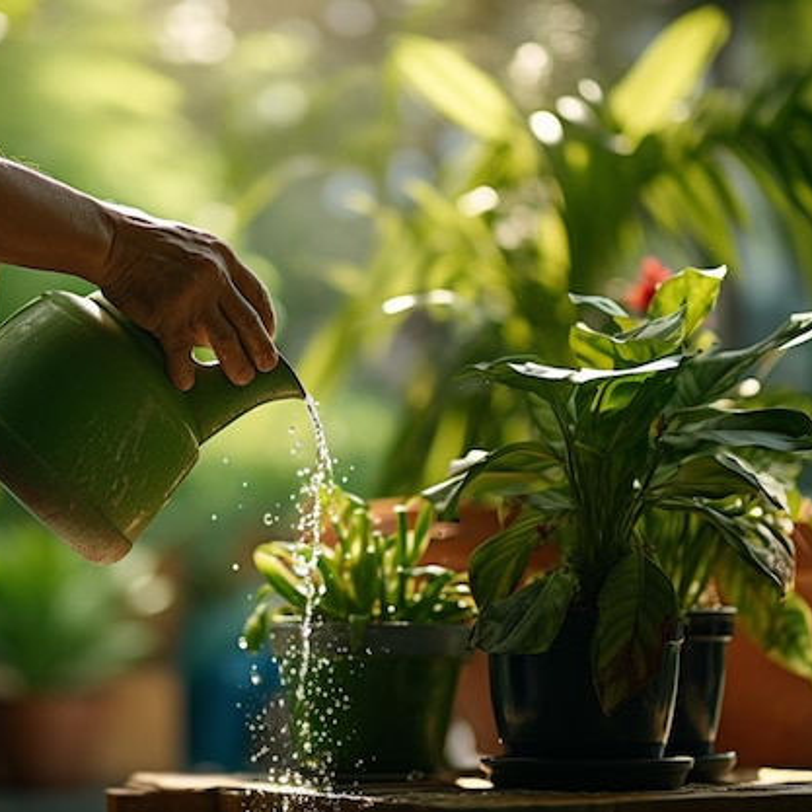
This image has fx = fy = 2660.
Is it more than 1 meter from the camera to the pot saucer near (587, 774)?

Yes

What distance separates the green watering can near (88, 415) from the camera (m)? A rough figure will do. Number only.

1.7

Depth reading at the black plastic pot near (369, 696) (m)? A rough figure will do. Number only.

1.9

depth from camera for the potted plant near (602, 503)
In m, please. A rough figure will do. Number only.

1.8

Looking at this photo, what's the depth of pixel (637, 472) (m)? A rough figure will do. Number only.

1.8

